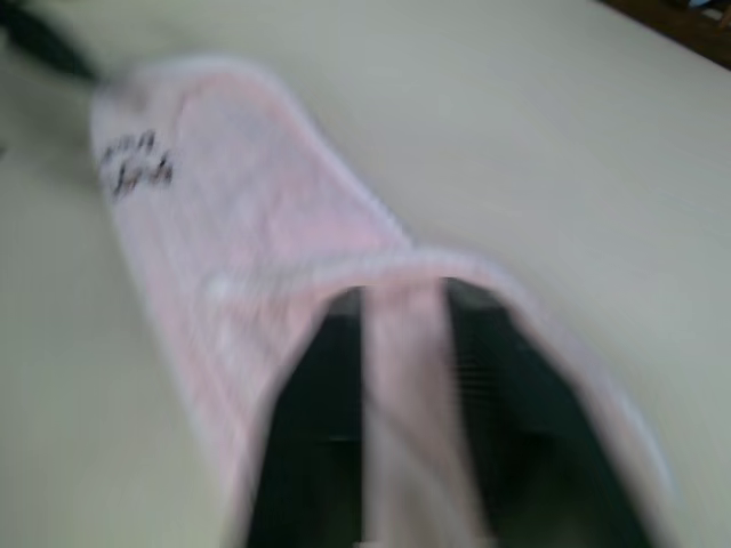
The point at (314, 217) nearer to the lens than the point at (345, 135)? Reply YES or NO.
YES

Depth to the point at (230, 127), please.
about 26.2 cm

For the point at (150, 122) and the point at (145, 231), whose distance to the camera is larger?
the point at (150, 122)

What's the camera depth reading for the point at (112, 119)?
about 25.7 cm

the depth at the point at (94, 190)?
about 23.4 cm

